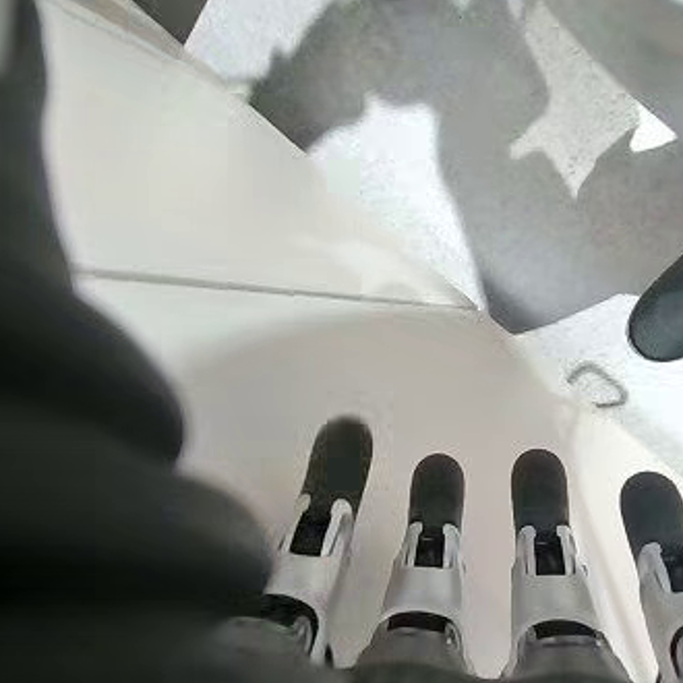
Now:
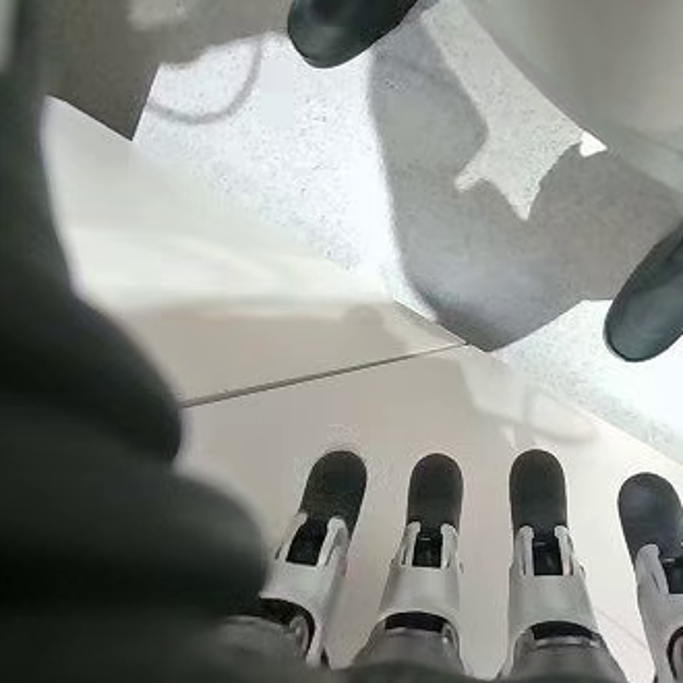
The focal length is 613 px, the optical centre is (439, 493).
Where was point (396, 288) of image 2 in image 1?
[428, 246]
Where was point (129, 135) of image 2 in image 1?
[182, 39]
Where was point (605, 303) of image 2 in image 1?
[635, 294]
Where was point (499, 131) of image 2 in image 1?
[559, 93]
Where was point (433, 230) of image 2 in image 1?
[472, 188]
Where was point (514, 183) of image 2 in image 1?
[563, 151]
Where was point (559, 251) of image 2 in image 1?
[598, 231]
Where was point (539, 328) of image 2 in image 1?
[562, 309]
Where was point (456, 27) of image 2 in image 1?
out of view
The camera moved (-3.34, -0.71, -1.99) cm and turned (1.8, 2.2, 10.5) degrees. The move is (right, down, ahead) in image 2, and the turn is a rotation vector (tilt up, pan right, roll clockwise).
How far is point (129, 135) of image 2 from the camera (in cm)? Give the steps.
Match in image 1: (182, 39)
Lens distortion: small
With the camera's turn undone = (182, 39) rotated by (-1.8, -2.2, -10.5) degrees = (83, 116)
Disparity in x = 83 - 129 = -46 px
Pixels from centre = 83 - 439 = -356 px
Depth = (focal length × move right - pixels from centre × move ahead) / disparity = (613 × (-3.34) - (-356) × (-1.99)) / (-46) = (-2047.42 - 708.44) / (-46) = -2755.86 / (-46) = 59.9 cm
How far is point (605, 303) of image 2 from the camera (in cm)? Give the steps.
Match in image 1: (635, 294)
Lens distortion: small
With the camera's turn undone = (635, 294) rotated by (-1.8, -2.2, -10.5) degrees = (571, 287)
Disparity in x = 571 - 605 = -34 px
Pixels from centre = 571 - 439 = 132 px
Depth = (focal length × move right - pixels from centre × move ahead) / disparity = (613 × (-3.34) - 132 × (-1.99)) / (-34) = (-2047.42 - (-262.68)) / (-34) = -1784.74 / (-34) = 52.5 cm
